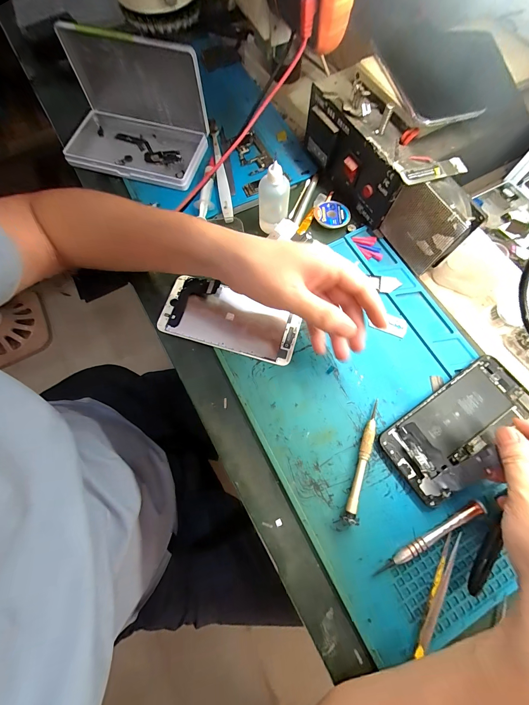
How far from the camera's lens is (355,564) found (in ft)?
0.797

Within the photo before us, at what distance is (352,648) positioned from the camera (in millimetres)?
228

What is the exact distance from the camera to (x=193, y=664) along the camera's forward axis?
2.678ft

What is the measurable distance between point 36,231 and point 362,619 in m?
0.463

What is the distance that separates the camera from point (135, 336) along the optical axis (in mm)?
1204

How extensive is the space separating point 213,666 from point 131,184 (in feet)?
4.036

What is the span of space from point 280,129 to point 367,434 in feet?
1.439

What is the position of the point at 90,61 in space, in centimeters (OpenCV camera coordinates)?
(-22.0, -36.9, 35.2)

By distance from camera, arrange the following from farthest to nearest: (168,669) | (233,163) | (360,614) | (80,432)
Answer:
(168,669)
(233,163)
(80,432)
(360,614)

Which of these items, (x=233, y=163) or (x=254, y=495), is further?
(x=233, y=163)

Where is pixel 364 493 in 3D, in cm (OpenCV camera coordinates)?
(9.5, 13.3, 26.3)

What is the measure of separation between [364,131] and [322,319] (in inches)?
8.81

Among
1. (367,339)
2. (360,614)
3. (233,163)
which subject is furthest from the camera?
(233,163)

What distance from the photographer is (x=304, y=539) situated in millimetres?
252

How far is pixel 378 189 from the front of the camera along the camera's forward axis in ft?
1.000

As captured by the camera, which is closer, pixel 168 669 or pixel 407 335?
pixel 407 335

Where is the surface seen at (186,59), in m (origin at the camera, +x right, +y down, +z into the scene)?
(-0.091, -0.341, 0.323)

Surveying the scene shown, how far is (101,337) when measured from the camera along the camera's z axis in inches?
46.45

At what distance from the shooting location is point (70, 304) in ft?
3.717

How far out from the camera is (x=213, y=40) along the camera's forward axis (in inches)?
17.25

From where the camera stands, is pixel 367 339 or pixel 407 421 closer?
pixel 407 421

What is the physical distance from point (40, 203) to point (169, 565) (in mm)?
498

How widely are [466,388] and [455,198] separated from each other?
185 mm
